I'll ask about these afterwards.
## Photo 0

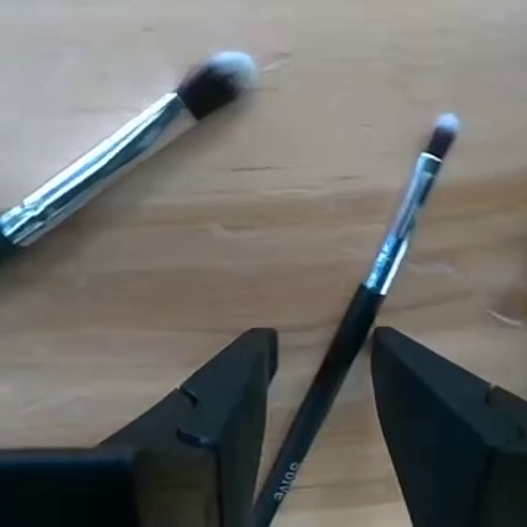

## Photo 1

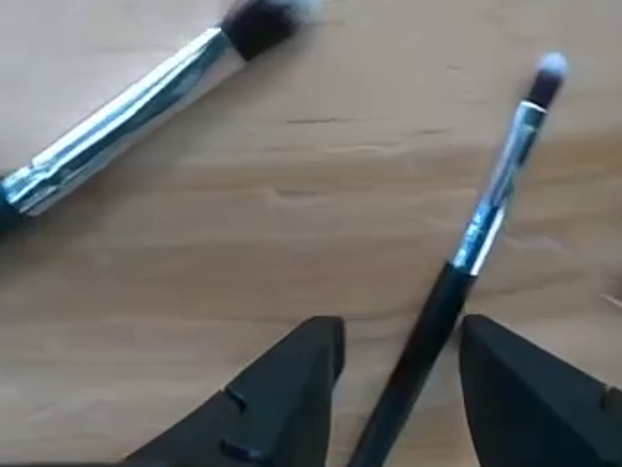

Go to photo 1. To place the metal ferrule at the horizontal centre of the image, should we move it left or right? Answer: right
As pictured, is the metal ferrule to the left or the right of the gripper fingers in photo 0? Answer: left
